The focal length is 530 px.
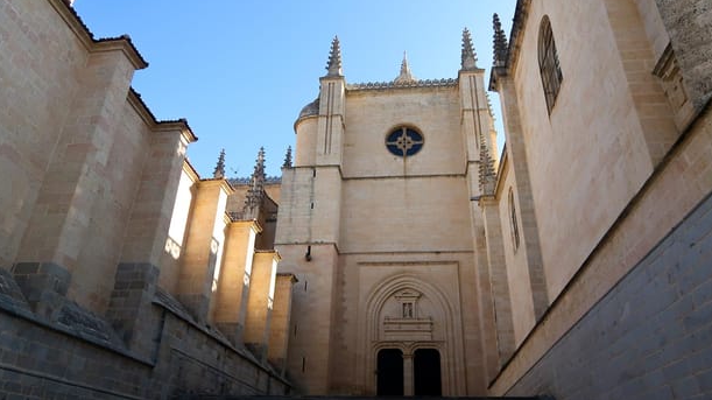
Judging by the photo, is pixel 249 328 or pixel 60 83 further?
pixel 249 328

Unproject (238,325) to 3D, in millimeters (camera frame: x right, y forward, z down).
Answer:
(-3150, 14155, 3369)

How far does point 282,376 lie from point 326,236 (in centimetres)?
563

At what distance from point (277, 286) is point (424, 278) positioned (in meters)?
5.69

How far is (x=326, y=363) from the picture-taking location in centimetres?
1813

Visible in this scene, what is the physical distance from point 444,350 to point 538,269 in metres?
9.09

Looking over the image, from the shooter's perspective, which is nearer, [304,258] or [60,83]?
[60,83]

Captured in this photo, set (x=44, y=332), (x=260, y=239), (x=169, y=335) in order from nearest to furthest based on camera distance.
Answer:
(x=44, y=332) → (x=169, y=335) → (x=260, y=239)

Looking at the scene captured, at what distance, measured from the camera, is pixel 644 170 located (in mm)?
5952

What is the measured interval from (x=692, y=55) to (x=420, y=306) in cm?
1597

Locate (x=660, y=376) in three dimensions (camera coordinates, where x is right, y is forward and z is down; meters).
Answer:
(2.64, 4.59, 1.53)

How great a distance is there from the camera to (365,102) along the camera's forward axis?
24688mm

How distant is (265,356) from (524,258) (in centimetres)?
833

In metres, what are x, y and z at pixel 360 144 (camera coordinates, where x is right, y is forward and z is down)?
(0.21, 23.68, -2.51)

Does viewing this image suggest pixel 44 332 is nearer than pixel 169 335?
Yes

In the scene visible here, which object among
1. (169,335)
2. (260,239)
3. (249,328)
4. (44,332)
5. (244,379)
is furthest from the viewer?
(260,239)

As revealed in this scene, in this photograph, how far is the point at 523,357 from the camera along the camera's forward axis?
10.1m

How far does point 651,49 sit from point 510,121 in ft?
19.2

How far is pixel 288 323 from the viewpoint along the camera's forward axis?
1805 centimetres

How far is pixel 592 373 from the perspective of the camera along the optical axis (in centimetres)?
616

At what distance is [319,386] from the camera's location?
17.8m

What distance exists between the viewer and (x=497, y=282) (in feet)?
50.7

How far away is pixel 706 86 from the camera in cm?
490
